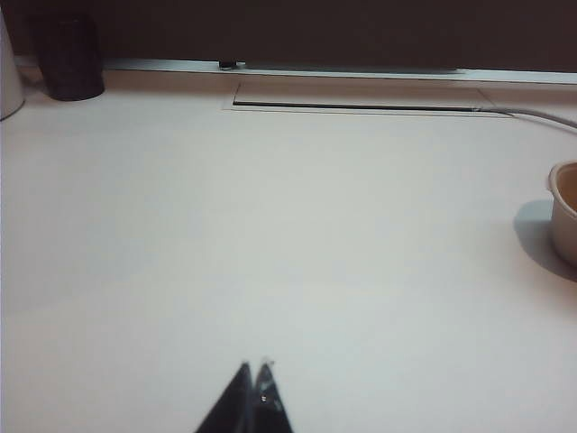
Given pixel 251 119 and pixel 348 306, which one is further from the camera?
pixel 251 119

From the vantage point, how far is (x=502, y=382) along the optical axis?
23.1cm

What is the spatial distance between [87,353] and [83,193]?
0.18m

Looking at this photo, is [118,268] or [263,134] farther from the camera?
[263,134]

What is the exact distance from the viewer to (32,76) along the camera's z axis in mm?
618

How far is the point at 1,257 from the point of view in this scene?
30.2cm

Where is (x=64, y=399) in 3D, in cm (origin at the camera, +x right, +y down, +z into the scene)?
(-12.2, 9.6, 21.6)

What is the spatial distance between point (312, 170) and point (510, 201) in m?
0.19

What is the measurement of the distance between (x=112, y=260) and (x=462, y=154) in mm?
369

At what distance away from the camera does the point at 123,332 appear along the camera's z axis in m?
0.25

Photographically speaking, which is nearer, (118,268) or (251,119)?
(118,268)

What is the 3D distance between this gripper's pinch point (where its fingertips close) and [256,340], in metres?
0.16

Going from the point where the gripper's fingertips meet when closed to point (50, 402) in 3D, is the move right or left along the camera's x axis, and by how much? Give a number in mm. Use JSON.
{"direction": "left", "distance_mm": 119}

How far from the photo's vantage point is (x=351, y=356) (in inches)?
9.53

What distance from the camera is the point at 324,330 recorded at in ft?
0.84

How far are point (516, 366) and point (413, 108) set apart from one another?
0.40 metres

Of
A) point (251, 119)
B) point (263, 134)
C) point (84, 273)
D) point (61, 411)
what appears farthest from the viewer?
point (251, 119)

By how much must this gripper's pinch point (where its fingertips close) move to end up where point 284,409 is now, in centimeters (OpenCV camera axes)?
(0.3, 6.2, 11.9)

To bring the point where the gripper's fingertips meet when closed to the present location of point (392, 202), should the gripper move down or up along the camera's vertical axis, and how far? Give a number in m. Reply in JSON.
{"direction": "up", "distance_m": 0.052}

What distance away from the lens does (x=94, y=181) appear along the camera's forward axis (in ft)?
1.27

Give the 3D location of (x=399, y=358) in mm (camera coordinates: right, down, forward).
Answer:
(61, 83, 242)

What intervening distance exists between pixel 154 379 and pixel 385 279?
16.4 cm

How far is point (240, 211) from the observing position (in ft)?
1.17

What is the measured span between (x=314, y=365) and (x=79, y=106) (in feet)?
1.55

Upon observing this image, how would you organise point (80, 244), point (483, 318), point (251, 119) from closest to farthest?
point (483, 318), point (80, 244), point (251, 119)

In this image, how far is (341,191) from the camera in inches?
15.26

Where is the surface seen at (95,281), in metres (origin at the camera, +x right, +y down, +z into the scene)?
(-0.139, 0.045, 0.285)
